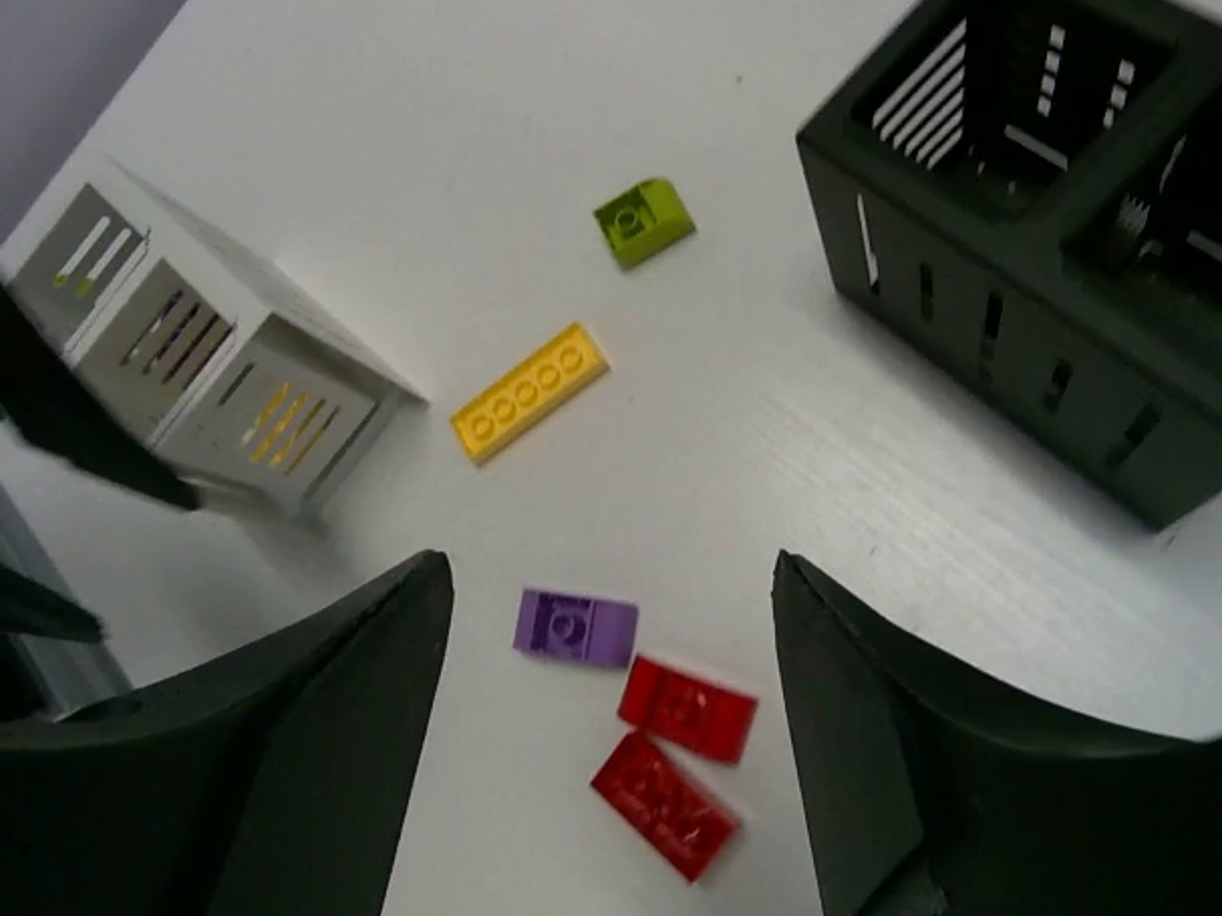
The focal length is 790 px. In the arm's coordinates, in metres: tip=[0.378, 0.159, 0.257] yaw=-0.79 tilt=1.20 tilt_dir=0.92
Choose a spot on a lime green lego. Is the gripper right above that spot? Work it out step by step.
Lime green lego: at (647, 218)
Going straight down, the gripper lands at: (807, 661)
Error right in the image: about -0.073 m
Error up in the image: about 0.244 m
Image right, in the arm's axes = (cos(yaw), sin(yaw)) = (cos(-0.79), sin(-0.79)) = (0.704, -0.710)
Image up, in the arm's axes = (-sin(yaw), cos(yaw)) = (0.710, 0.704)
Move = error right * image right + error up * image up = -0.073 * (0.704, -0.710) + 0.244 * (0.710, 0.704) = (0.122, 0.224) m
Goal = tip + move = (0.378, 0.159) + (0.122, 0.224) = (0.500, 0.383) m
Distance to move = sqrt(0.122^2 + 0.224^2) = 0.255 m
Lined up (within 0.02 m)? 0.255 >= 0.02, so no
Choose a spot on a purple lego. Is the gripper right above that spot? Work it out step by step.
Purple lego: at (560, 627)
Going straight down, the gripper lands at: (807, 661)
Error right in the image: about -0.121 m
Error up in the image: about 0.019 m
Image right, in the arm's axes = (cos(yaw), sin(yaw)) = (cos(-0.79), sin(-0.79)) = (0.704, -0.710)
Image up, in the arm's axes = (-sin(yaw), cos(yaw)) = (0.710, 0.704)
Move = error right * image right + error up * image up = -0.121 * (0.704, -0.710) + 0.019 * (0.710, 0.704) = (-0.072, 0.099) m
Goal = tip + move = (0.378, 0.159) + (-0.072, 0.099) = (0.306, 0.258) m
Distance to move = sqrt((-0.072)^2 + 0.099^2) = 0.122 m
Lined up (within 0.02 m)? 0.122 >= 0.02, so no
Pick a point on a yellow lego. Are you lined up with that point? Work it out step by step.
Yellow lego: at (570, 361)
Going straight down, the gripper lands at: (807, 661)
Error right in the image: about -0.121 m
Error up in the image: about 0.166 m
Image right, in the arm's axes = (cos(yaw), sin(yaw)) = (cos(-0.79), sin(-0.79)) = (0.704, -0.710)
Image up, in the arm's axes = (-sin(yaw), cos(yaw)) = (0.710, 0.704)
Move = error right * image right + error up * image up = -0.121 * (0.704, -0.710) + 0.166 * (0.710, 0.704) = (0.033, 0.203) m
Goal = tip + move = (0.378, 0.159) + (0.033, 0.203) = (0.411, 0.362) m
Distance to move = sqrt(0.033^2 + 0.203^2) = 0.206 m
Lined up (within 0.02 m)? 0.206 >= 0.02, so no
